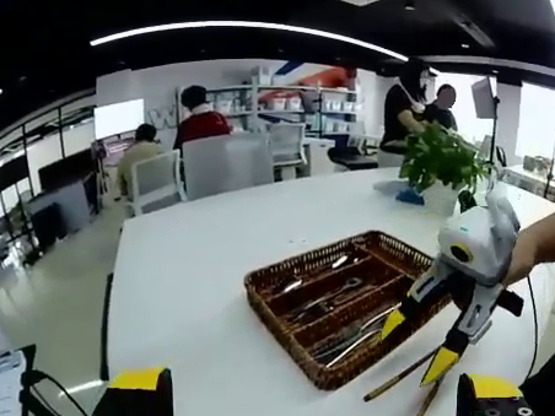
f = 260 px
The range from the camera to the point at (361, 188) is 1.108 meters.
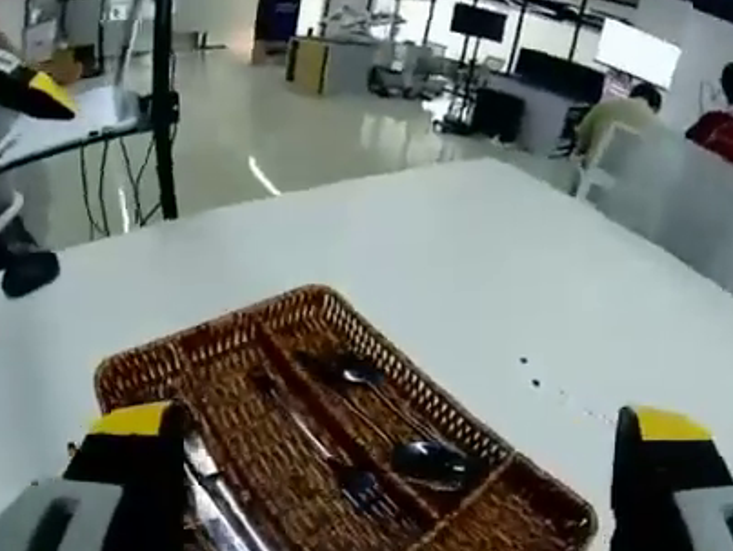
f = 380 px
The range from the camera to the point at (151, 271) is 0.453 meters.
